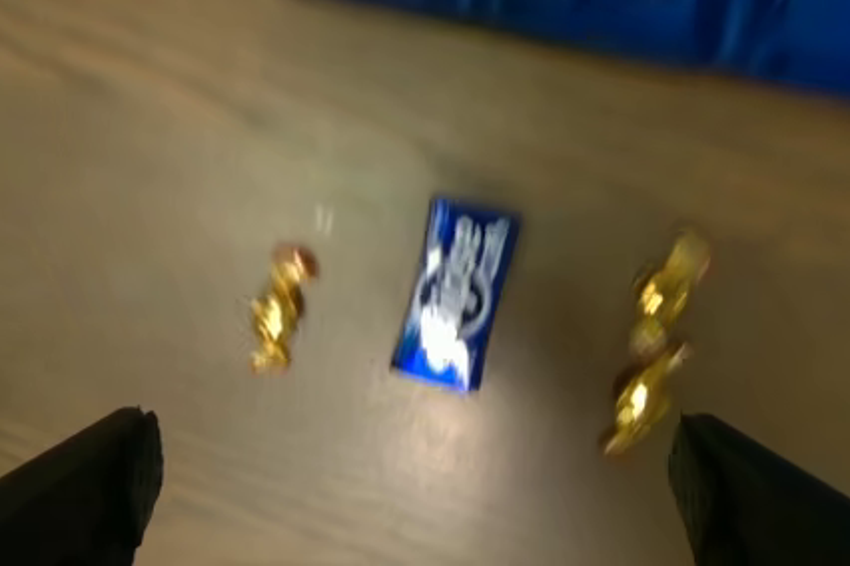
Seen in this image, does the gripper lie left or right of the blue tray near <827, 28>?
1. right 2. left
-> 2. left
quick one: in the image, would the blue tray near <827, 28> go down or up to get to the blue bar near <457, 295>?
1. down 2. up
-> 1. down
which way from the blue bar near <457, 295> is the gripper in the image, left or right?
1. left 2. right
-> 1. left
